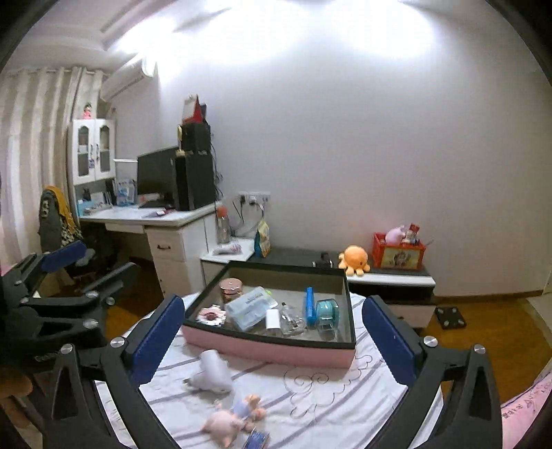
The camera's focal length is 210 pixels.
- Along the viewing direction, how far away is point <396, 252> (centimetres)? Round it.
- It's 111cm away.
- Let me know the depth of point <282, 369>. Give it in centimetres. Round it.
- 28cm.
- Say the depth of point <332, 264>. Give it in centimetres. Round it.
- Looks like 120cm.
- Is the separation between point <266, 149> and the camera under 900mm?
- no
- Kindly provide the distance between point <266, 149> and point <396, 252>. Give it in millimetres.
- I get 1064mm.
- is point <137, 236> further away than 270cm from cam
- no
